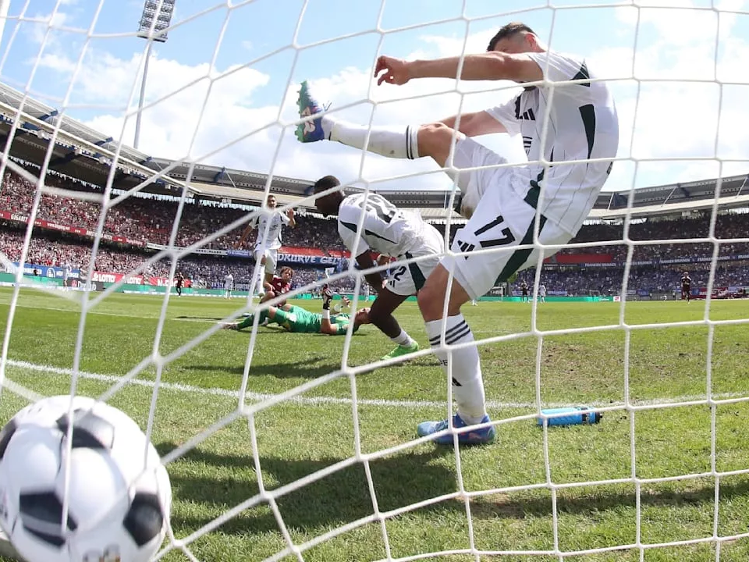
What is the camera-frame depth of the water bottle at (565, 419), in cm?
277.7
